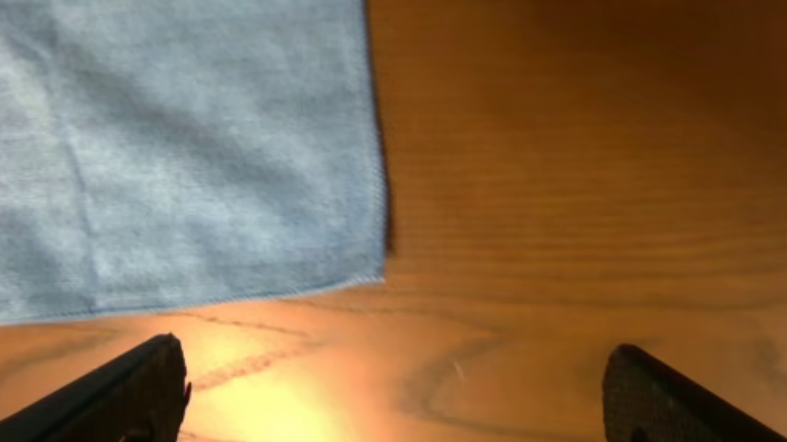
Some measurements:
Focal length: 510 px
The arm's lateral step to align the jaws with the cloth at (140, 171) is 13 cm left.
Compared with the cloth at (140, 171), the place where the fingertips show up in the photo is lower.
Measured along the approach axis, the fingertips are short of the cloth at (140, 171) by 16 cm.
